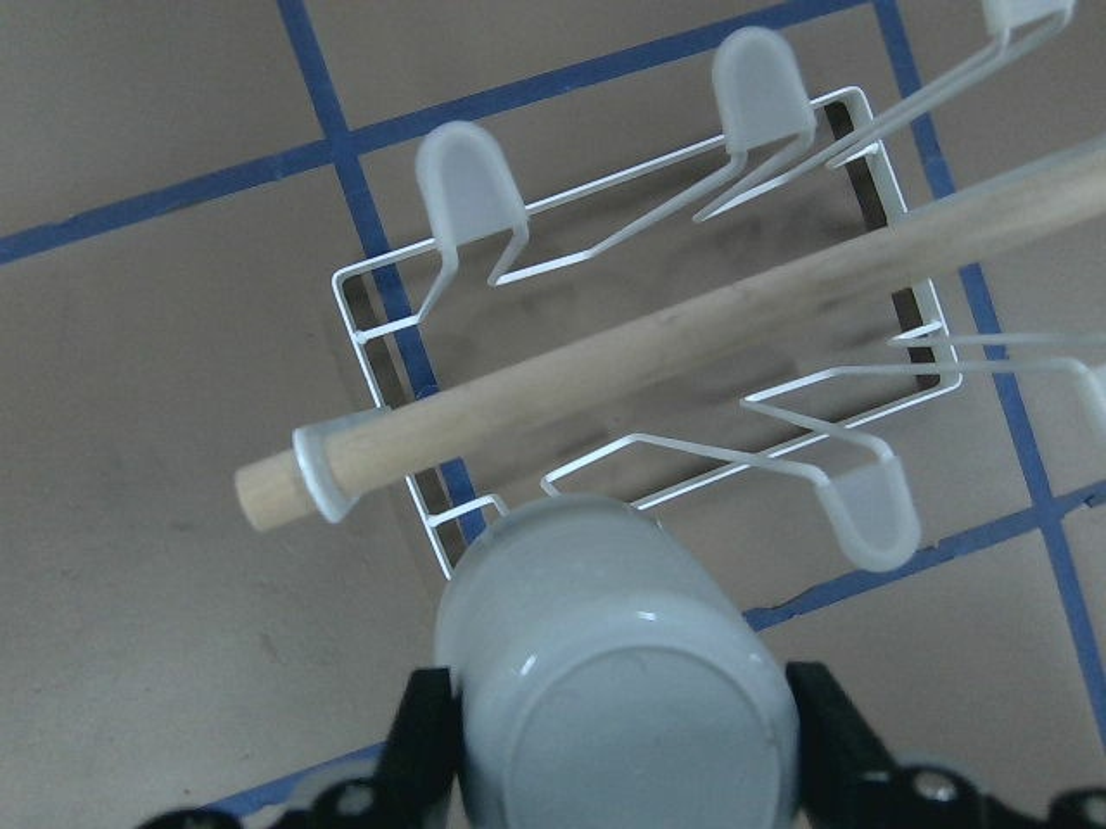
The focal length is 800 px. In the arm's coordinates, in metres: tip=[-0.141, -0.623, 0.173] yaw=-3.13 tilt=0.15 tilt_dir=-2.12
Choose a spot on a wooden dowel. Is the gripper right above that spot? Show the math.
Wooden dowel: pixel (1055, 194)
Where the gripper would land: (616, 709)
Gap right in the picture ≈ 0.091 m
Gap up in the picture ≈ 0.103 m
Picture right, in the arm's axes = (cos(yaw), sin(yaw)) = (cos(-3.13), sin(-3.13)) = (-1.000, -0.012)
Picture up, in the arm's axes = (-sin(yaw), cos(yaw)) = (0.012, -1.000)
Move = gap right × picture right + gap up × picture up = 0.091 × (-1.000, -0.012) + 0.103 × (0.012, -1.000) = (-0.090, -0.104) m
Goal = tip + move = (-0.141, -0.623) + (-0.090, -0.104) = (-0.231, -0.727) m
Distance to move = √((-0.090)² + (-0.104)²) = 0.138 m
Lined up (within 0.02 m)? 0.138 ≥ 0.02, so no
